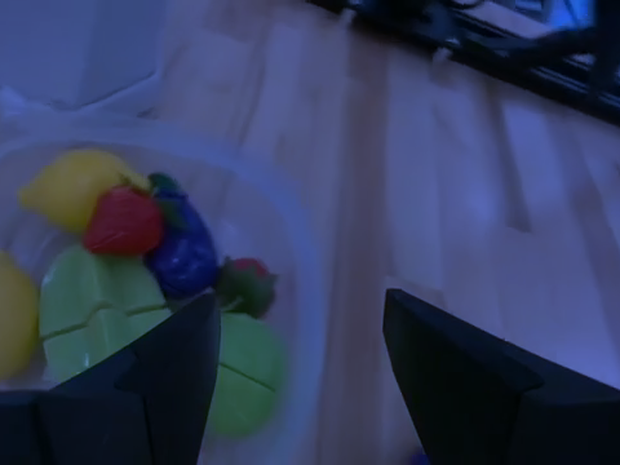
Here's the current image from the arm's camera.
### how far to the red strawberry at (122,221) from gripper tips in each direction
Left: 6.7 centimetres, up: 0.3 centimetres, forward: 6.7 centimetres.

